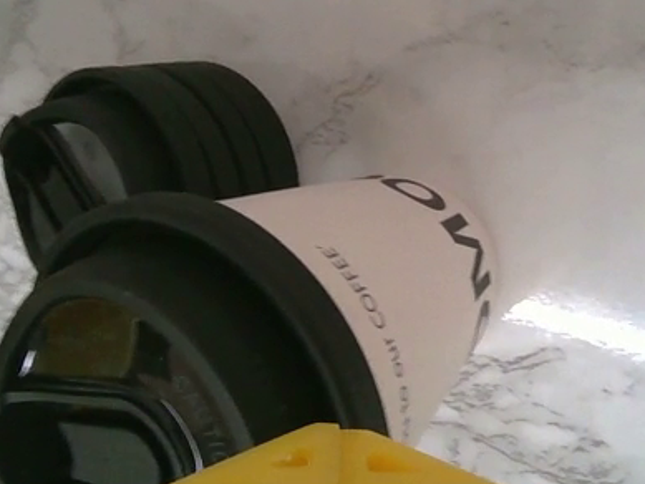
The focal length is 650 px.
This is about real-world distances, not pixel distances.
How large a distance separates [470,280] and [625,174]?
53 millimetres

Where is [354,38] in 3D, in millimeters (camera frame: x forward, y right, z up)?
(208, 10, 66)

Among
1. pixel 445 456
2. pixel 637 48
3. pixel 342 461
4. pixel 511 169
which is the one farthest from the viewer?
pixel 445 456

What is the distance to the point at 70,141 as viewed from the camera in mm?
200

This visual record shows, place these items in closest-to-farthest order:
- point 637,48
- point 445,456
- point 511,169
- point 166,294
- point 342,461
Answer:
point 342,461
point 166,294
point 637,48
point 511,169
point 445,456

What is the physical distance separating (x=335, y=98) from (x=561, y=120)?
74mm

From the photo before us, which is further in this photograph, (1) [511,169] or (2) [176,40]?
(2) [176,40]

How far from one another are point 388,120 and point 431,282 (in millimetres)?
78

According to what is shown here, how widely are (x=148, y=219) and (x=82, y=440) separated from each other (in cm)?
4.4

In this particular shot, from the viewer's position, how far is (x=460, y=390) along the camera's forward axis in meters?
0.221

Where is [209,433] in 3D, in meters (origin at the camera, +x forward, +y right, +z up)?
(0.108, -0.018, -0.031)

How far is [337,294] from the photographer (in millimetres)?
119

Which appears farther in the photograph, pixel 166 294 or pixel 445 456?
pixel 445 456

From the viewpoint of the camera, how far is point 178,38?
0.812ft

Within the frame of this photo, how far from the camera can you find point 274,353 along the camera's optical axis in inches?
4.36

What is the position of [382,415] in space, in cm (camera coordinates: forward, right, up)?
(11.5, 1.0, -3.0)

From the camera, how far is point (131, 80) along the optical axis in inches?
8.02

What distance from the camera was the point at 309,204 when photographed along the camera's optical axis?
14.7 cm

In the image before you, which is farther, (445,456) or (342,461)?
(445,456)

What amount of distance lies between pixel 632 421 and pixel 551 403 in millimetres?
23

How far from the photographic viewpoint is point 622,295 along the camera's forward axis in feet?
0.603

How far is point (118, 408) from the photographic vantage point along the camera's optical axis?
0.389 ft

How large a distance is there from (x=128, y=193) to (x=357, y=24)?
0.292ft
